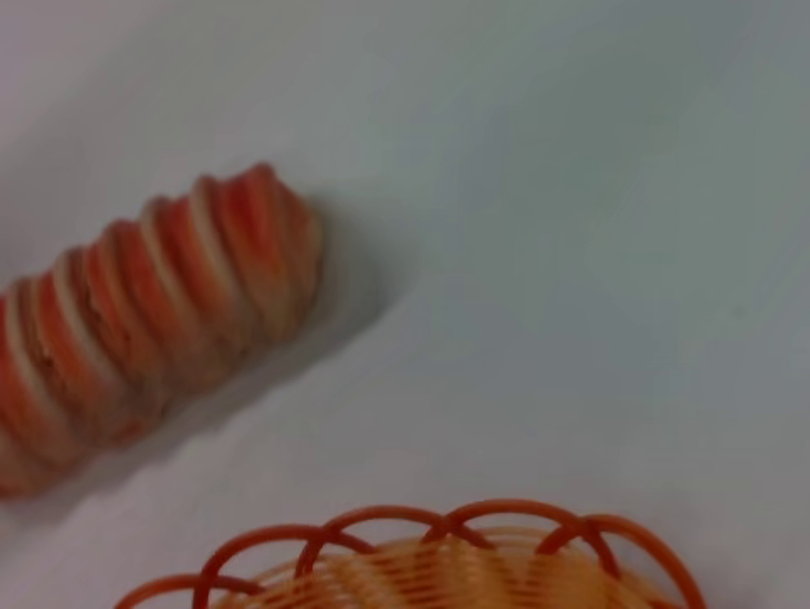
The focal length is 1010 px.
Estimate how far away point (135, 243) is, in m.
0.320
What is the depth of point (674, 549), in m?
0.268
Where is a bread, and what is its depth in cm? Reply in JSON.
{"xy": [143, 323], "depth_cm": 30.5}
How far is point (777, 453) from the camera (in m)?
0.273
